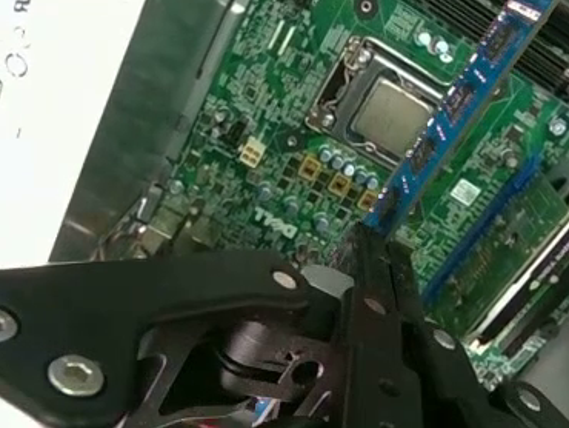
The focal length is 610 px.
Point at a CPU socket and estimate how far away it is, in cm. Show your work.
Location: (379, 99)
Edges: (351, 147), (402, 58)
Apparent size = √((402 − 351)² + (147 − 58)²) = 103 px
Real size ≈ 5.0 cm
Depth = focal length × real size / apparent size = 610 × 5.0 / 103 = 29.6 cm
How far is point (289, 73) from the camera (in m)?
0.308
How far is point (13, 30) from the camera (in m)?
0.169
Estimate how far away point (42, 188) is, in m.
0.193
